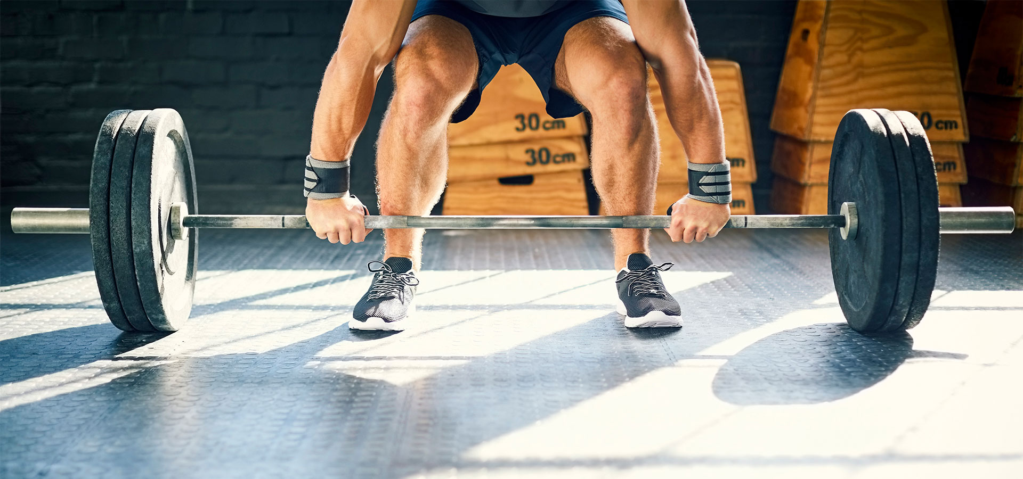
**Question:** Is distance camera to the weight plate near (x=153, y=223) smaller than 5.7 feet?
**Answer:** no

**Question:** Is distance camera to the athletic shoe near (x=387, y=296) smaller than 20 feet?
**Answer:** yes

**Question:** Is distance camera to the wooden plyo box near (x=819, y=159) smaller than 26 feet?
**Answer:** yes

**Question:** Is distance camera to the spot at (x=411, y=165) smaller than 6.7 feet?
**Answer:** no

**Question:** Is distance camera to the gray knit sneaker near (x=646, y=295) smaller than 20 feet?
**Answer:** yes

**Question:** Is distance camera to the spot at (x=712, y=162) smaller than 4 feet?
**Answer:** no

